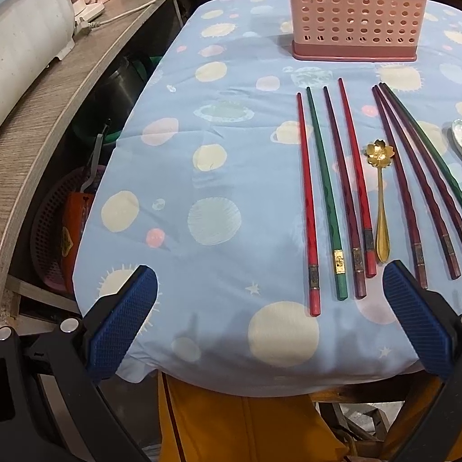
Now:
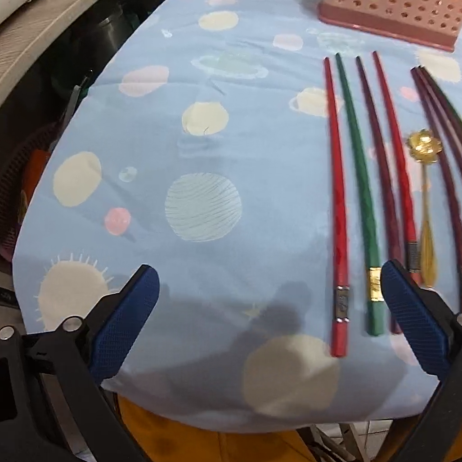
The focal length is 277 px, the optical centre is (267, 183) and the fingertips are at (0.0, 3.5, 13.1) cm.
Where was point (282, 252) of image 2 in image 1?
[271, 246]
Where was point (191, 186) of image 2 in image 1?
[204, 208]
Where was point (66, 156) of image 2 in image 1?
[108, 195]
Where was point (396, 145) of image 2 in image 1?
[355, 157]
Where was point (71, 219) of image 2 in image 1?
[119, 240]
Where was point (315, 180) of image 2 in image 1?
[293, 193]
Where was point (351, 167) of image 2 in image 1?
[318, 180]
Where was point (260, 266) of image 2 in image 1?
[256, 257]
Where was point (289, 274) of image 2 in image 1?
[276, 261]
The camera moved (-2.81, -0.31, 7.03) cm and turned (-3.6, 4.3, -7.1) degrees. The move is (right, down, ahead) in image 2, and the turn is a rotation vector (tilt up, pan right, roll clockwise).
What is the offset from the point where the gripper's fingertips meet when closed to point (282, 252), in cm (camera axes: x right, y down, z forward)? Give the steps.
Same point in image 1: (271, 246)
Lens distortion: small
Corrected for the turn = (271, 246) rotated by (3.6, -4.3, 7.1) degrees = (244, 227)
Disparity in x = 244 - 282 = -38 px
Pixels from centre = 244 - 267 = -23 px
Depth = (focal length * move right - pixels from centre * move ahead) / disparity = (277 * (-2.81) - (-23) * 7.03) / (-38) = (-778.37 - (-161.69)) / (-38) = -616.68 / (-38) = 16.2 cm
Right of the camera = (x - centre x) * depth / focal length = (282 - 267) * 16.2 / 277 = 0.9 cm
Down from the camera = (y - centre y) * depth / focal length = (252 - 183) * 16.2 / 277 = 4.0 cm
From the fingertips = (right, down, depth) - fingertips = (0.9, 4.0, 16.2) - (0.0, 3.5, 13.1) = (0.9, 0.5, 3.1) cm
Between the fingers? no
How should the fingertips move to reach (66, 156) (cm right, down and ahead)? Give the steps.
Same point in image 1: (108, 195)
Lens distortion: too large to triangulate
Depth by eye ~ 18.1 cm
Right of the camera ~ -16.4 cm
Down from the camera ~ -2.2 cm
From the fingertips = (right, down, depth) - fingertips = (-16.4, -2.2, 18.1) - (0.0, 3.5, 13.1) = (-16.4, -5.7, 5.0) cm
Between the fingers? no
